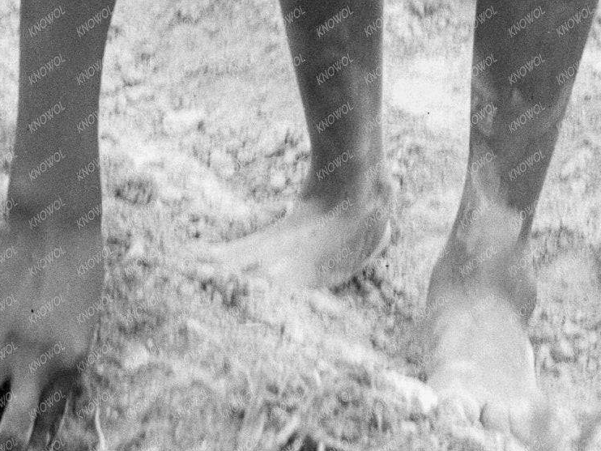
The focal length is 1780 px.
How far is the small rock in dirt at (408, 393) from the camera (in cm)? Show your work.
Edge pixels: (380, 372), (436, 412)
Real size ≈ 7.5 cm
Apparent size = √((436 − 380)² + (412 − 372)²) = 69 px
Depth = focal length × real size ÷ apparent size = 1780 × 7.5 ÷ 69 = 193.5 cm
